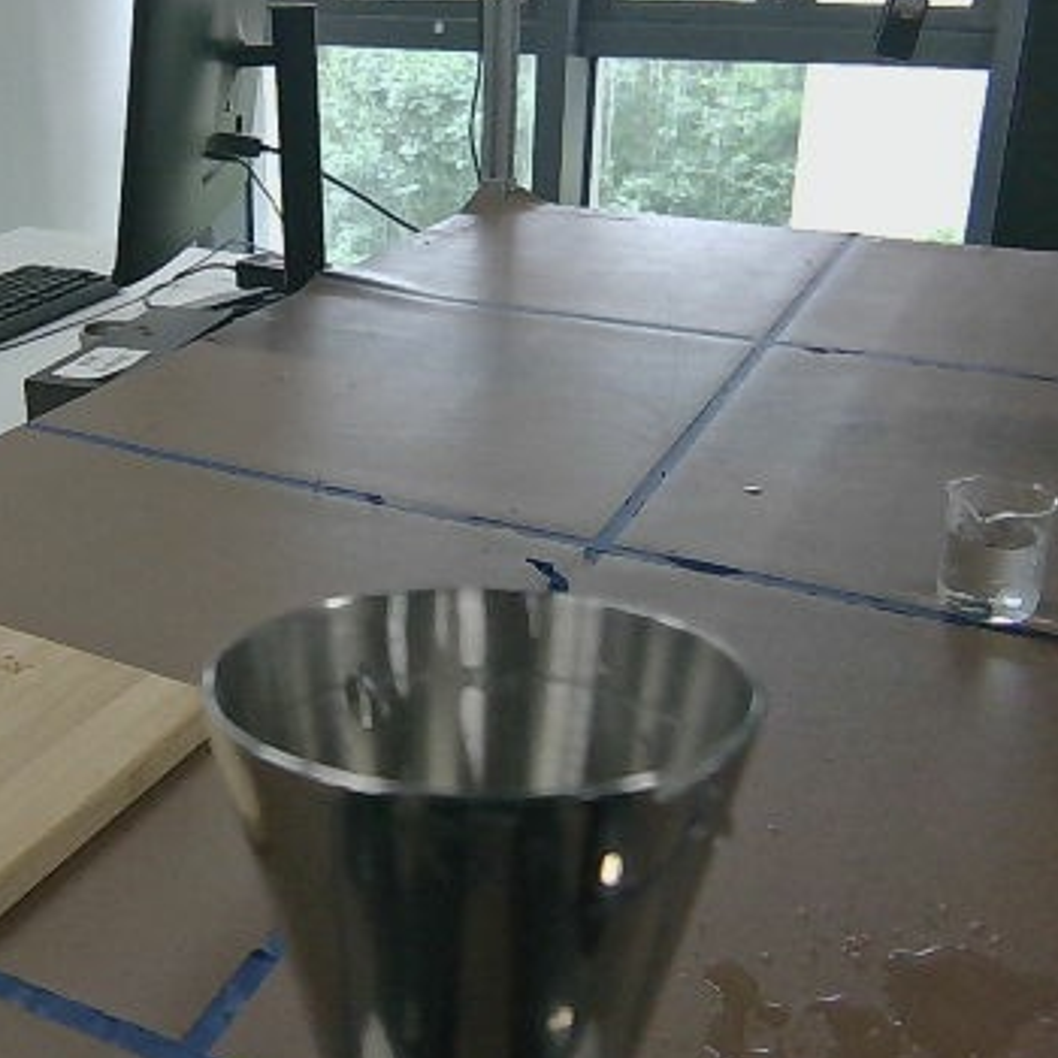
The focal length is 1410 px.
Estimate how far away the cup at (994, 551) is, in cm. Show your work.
Real size: about 6.8 cm
Endpoints: (985, 617), (1005, 479)
Size in pixels = sqrt((1005 - 985)^2 + (617 - 479)^2) = 139 px
Distance = focal length * real size / size in pixels = 1410 * 6.8 / 139 = 69.0 cm
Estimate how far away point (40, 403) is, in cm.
112.4
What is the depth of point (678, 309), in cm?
117.8
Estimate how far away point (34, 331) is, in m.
1.480
